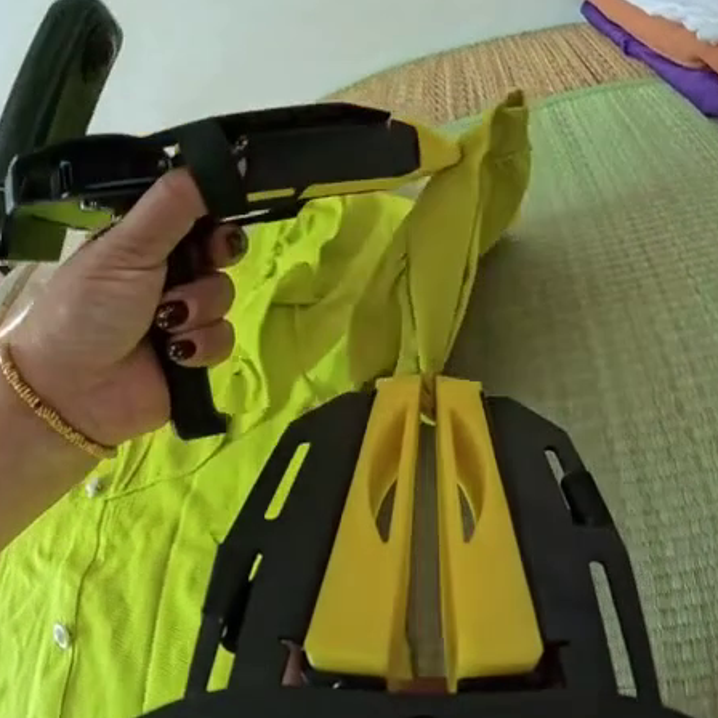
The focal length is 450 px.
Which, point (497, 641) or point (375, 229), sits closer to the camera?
point (497, 641)

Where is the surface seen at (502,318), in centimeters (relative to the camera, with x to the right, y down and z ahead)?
(10.1, -3.0, 30.8)

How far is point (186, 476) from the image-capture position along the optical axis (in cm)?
36.8

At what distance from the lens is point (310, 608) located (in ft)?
0.21

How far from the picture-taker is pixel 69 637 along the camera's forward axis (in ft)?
1.06

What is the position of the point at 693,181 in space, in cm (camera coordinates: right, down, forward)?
(27.4, -15.7, 29.6)

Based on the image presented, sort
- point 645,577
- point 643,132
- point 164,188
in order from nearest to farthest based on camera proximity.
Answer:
point 164,188
point 645,577
point 643,132

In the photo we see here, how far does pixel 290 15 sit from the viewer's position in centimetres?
68.2

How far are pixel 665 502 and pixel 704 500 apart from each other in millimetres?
21

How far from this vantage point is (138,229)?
0.14 m

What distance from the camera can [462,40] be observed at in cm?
68.1

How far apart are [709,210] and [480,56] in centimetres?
51.9

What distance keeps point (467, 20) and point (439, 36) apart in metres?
0.06

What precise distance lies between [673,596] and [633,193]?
31.4cm

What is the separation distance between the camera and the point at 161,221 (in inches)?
5.65

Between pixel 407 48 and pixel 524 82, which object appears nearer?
pixel 524 82

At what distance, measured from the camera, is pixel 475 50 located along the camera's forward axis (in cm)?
65.1

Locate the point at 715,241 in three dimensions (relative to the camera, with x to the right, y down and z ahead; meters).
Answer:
(0.254, -0.092, 0.255)

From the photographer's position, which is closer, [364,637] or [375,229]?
[364,637]

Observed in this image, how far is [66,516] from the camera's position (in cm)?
43.3

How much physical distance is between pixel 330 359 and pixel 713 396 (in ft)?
0.88

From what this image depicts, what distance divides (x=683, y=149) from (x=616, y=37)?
310mm

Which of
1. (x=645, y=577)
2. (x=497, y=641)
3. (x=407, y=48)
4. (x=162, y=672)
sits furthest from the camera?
(x=407, y=48)
